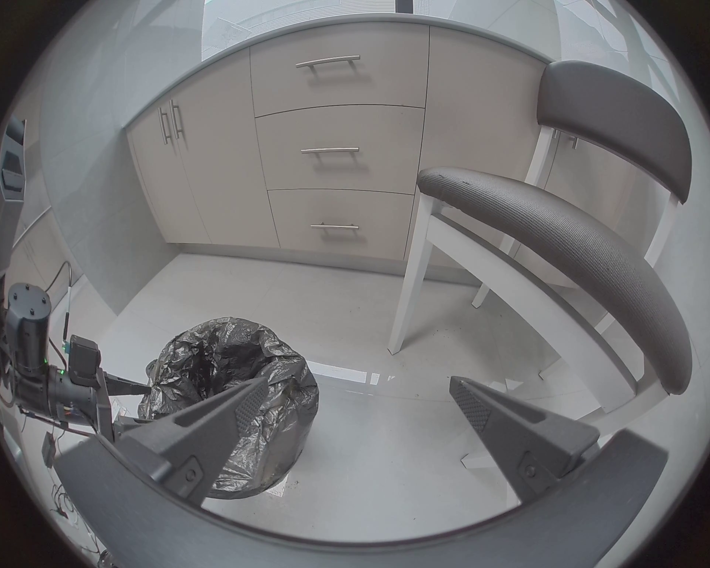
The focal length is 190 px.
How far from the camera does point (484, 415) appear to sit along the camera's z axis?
2.26 inches

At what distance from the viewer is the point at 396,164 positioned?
0.44m

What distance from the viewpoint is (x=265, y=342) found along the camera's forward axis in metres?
0.24

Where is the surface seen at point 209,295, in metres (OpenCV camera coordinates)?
(-0.587, 0.048, 0.661)

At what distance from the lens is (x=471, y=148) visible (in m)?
0.37

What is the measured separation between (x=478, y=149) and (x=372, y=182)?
0.957 feet

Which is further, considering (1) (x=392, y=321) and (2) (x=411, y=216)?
(1) (x=392, y=321)

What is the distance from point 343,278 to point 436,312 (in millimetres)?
364

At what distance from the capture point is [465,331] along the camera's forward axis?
552mm

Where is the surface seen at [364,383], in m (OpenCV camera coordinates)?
(0.024, 0.248, 0.445)

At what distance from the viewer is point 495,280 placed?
0.588 ft

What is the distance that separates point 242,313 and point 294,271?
268 mm

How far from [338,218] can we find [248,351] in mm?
456

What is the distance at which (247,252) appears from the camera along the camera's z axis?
32.42 inches

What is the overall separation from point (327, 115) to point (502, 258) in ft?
1.63

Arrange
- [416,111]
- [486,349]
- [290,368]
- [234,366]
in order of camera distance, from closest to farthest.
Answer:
[290,368] < [234,366] < [416,111] < [486,349]

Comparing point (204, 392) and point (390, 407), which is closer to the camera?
point (204, 392)

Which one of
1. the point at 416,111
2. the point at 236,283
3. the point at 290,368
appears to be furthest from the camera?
the point at 236,283

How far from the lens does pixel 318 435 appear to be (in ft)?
1.15

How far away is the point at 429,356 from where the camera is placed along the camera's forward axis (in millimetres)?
497

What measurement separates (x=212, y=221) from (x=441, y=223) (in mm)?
843

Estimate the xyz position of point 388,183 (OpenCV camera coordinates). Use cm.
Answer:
(9.0, -27.0, 47.8)

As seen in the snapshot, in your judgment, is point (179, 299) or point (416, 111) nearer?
point (416, 111)
